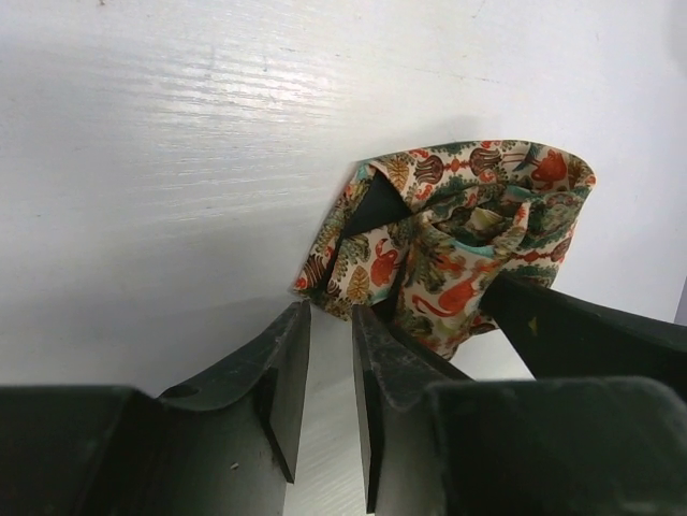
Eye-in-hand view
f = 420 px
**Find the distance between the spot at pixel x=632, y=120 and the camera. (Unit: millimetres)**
322 mm

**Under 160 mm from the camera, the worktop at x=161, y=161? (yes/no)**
yes

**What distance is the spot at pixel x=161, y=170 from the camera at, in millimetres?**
116 mm

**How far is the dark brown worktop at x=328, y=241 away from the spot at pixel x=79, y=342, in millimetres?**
no dark brown worktop visible

